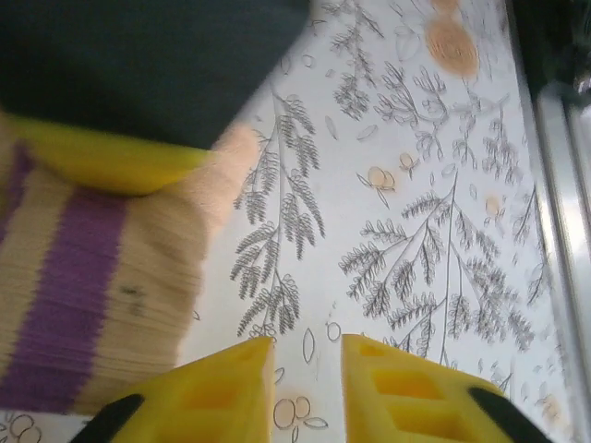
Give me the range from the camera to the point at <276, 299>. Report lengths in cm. 13cm.
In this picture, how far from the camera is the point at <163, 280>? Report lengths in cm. It's roughly 8cm from the lens.
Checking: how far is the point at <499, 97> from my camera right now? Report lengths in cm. It's about 21cm away.
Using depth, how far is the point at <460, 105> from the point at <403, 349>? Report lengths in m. Best guess: 0.13m.
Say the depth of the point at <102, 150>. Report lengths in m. Roughly 0.07m.
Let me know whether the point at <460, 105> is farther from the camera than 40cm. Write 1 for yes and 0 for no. 0
